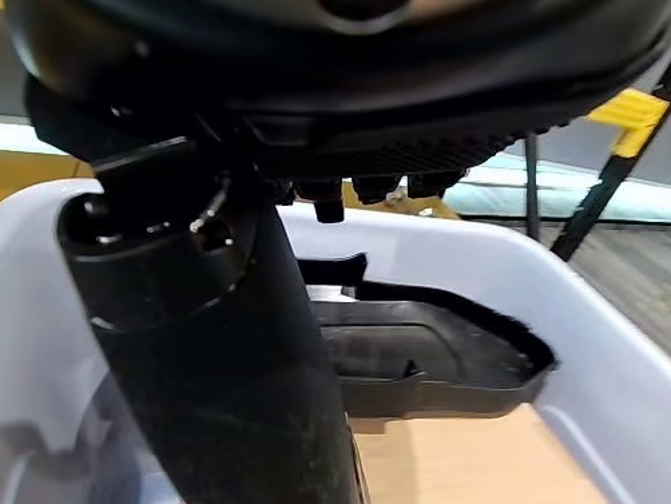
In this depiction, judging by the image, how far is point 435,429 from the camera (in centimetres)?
26.4

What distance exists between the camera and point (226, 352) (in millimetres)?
68

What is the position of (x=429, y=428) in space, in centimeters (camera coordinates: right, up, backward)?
(6.4, -12.0, -26.4)

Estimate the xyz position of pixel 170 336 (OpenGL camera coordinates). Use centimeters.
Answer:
(-2.7, -1.4, -6.5)

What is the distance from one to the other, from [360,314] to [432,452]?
0.393 ft

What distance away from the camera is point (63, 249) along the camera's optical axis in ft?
0.200

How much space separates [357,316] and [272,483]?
25.2 cm

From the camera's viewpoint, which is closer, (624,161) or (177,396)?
(177,396)

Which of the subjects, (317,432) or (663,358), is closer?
(317,432)

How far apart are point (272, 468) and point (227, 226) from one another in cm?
5.1

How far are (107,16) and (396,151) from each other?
1.66 inches

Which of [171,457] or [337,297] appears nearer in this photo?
[171,457]

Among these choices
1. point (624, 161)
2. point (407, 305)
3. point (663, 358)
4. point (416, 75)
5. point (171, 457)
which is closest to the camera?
point (416, 75)

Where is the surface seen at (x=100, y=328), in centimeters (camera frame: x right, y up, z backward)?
(-3.8, -1.3, -6.5)

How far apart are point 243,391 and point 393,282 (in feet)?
0.989

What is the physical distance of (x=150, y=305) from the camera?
0.062m

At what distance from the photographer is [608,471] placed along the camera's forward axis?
24.6 cm

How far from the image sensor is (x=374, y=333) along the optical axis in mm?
314

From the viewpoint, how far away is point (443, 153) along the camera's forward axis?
67mm

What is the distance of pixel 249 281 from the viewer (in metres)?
0.068

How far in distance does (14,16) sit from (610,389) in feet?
1.073

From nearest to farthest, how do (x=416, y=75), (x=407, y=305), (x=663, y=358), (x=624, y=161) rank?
1. (x=416, y=75)
2. (x=663, y=358)
3. (x=407, y=305)
4. (x=624, y=161)

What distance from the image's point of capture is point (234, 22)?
0.049m
